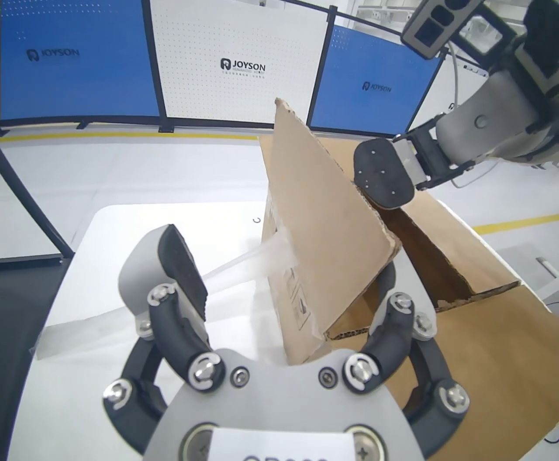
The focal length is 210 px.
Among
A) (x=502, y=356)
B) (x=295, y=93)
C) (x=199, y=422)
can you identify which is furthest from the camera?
(x=295, y=93)

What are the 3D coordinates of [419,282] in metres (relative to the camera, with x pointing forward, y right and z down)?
(0.092, 0.061, 0.023)

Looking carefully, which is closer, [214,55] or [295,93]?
[214,55]

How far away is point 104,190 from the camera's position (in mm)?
1352

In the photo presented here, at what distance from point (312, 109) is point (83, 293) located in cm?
263.7

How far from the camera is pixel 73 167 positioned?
57.22 inches

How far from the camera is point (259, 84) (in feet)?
6.728

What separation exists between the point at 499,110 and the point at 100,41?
8.299 ft

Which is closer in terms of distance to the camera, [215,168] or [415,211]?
[415,211]

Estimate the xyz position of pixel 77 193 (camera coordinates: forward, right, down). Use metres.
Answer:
(1.280, -1.346, -0.244)

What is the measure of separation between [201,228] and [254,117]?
2.204 metres

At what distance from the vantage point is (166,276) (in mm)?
83

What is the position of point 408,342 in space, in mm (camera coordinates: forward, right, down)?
(71, 43, 39)

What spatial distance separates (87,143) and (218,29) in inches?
58.51

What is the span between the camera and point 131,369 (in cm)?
7.1

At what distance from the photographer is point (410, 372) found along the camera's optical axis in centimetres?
15.7

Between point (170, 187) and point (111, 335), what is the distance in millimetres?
1424

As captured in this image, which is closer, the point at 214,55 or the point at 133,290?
the point at 133,290

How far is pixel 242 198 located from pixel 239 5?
1.600m

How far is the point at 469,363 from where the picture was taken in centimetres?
16.8

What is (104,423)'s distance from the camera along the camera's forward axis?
0.718 feet

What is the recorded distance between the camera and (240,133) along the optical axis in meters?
2.334

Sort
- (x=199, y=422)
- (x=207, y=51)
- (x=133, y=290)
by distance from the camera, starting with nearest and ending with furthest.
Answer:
1. (x=199, y=422)
2. (x=133, y=290)
3. (x=207, y=51)
